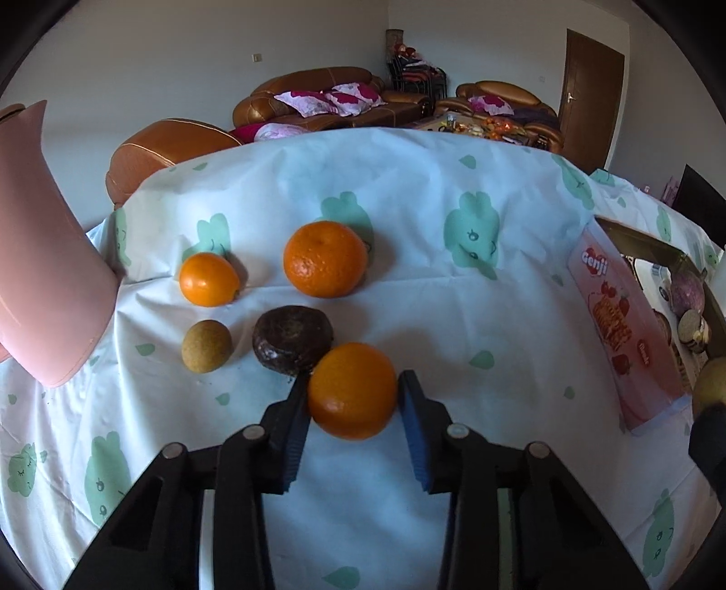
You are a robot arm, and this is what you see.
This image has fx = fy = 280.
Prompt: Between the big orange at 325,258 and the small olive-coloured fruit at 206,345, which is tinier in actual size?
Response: small olive-coloured fruit

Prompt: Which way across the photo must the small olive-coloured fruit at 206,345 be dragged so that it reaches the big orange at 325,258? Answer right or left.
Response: right

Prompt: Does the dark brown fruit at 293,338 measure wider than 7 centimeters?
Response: Nope.

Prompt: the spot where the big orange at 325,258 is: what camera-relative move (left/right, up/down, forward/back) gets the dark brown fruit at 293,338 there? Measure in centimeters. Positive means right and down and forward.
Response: 1.2, -4.0, 2.3

